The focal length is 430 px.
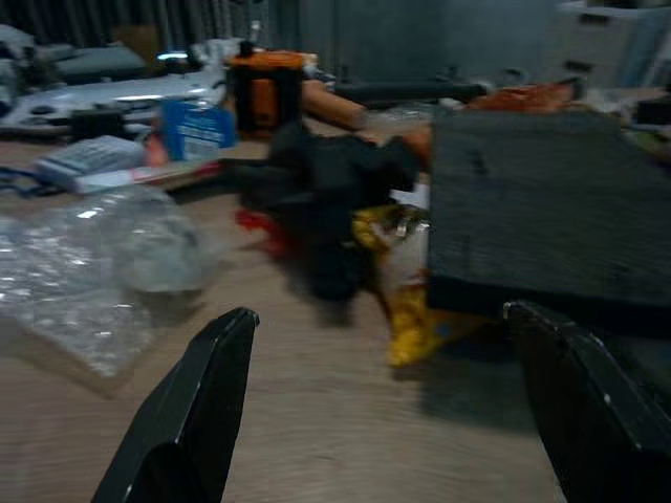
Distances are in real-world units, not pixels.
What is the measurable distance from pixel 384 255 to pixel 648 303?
0.133 metres

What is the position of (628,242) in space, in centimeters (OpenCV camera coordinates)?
(13.6, -0.3, 20.1)

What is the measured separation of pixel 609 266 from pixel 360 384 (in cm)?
12.8

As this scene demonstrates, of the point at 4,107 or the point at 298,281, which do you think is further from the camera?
the point at 4,107

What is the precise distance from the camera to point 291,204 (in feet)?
0.838

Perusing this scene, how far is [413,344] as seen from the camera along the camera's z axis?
22.3 centimetres

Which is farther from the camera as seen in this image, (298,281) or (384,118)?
(384,118)

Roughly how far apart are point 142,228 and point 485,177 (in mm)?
216

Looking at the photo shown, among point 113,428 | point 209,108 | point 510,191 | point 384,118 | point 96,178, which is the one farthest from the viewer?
point 384,118

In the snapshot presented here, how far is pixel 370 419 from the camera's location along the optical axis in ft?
0.664

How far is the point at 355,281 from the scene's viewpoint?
0.272 metres

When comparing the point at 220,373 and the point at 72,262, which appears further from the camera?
the point at 72,262

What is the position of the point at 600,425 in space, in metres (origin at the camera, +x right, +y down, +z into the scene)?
(0.041, 0.028, 0.068)

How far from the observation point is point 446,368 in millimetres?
229

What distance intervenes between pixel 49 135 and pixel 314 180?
1.423 feet

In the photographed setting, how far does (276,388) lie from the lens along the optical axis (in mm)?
216

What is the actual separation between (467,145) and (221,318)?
0.831 feet

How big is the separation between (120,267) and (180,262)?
0.035 meters

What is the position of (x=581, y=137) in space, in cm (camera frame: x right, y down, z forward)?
(16.9, -7.9, 29.9)

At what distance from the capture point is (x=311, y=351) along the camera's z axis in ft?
0.778

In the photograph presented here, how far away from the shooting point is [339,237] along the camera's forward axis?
0.836ft

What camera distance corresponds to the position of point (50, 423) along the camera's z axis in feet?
0.649

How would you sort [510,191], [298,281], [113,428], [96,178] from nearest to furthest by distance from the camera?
1. [113,428]
2. [510,191]
3. [298,281]
4. [96,178]
